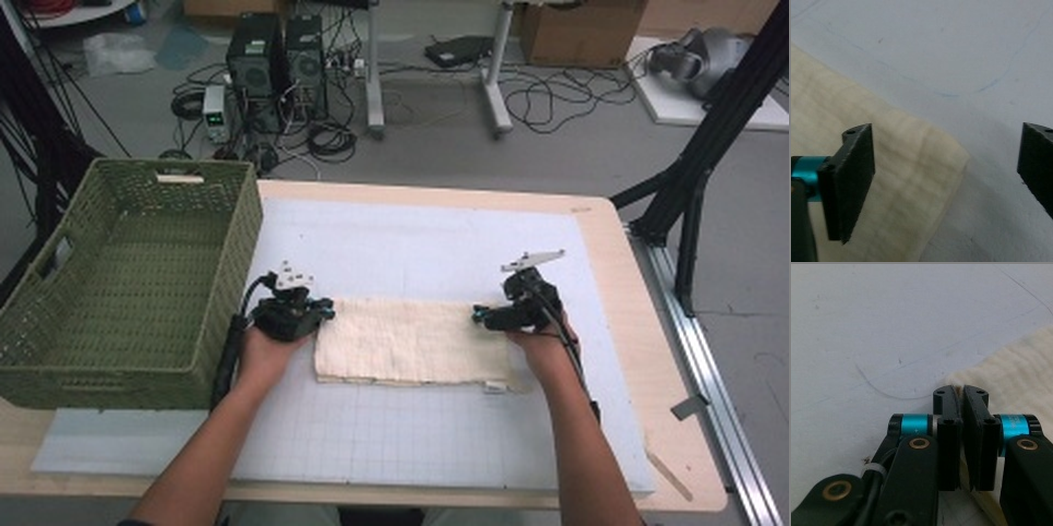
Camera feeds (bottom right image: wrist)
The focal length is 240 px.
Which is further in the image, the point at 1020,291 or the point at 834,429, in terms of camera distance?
the point at 1020,291

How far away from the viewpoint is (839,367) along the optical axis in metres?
0.135

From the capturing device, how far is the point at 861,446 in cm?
11.1

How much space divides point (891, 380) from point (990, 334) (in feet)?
0.247

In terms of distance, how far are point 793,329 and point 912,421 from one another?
4.39 inches

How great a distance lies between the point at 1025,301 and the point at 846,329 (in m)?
0.135

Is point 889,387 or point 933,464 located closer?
point 933,464

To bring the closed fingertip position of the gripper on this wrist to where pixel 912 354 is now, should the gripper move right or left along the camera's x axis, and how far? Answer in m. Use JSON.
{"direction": "left", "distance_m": 0.021}

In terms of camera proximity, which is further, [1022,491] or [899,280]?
[899,280]

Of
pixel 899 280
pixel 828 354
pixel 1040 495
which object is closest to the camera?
pixel 1040 495

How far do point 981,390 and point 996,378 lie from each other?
44 millimetres

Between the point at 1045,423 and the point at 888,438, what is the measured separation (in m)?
0.087

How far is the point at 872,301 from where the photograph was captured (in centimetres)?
16.9

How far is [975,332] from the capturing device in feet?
0.515

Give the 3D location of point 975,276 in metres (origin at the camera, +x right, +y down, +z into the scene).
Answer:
(0.045, -0.099, 0.195)

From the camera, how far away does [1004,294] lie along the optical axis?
184 millimetres

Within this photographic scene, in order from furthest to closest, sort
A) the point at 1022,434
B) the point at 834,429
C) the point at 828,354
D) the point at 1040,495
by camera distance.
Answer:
1. the point at 828,354
2. the point at 834,429
3. the point at 1022,434
4. the point at 1040,495

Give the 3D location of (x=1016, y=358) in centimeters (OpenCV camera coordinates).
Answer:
(6.0, -2.3, 14.6)

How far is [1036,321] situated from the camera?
0.167 metres

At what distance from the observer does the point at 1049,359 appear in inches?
5.78

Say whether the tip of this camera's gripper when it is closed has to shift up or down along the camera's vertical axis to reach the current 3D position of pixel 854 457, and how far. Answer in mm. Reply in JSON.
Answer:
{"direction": "down", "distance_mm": 21}

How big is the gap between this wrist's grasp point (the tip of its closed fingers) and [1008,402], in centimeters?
3.4

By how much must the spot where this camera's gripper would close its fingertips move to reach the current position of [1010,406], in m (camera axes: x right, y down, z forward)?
(0.030, -0.002, 0.006)

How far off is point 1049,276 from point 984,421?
19.3 cm

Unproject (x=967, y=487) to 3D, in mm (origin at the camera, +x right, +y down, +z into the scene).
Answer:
(17, 35, 88)

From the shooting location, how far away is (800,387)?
0.127 m

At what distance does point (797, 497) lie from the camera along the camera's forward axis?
98 mm
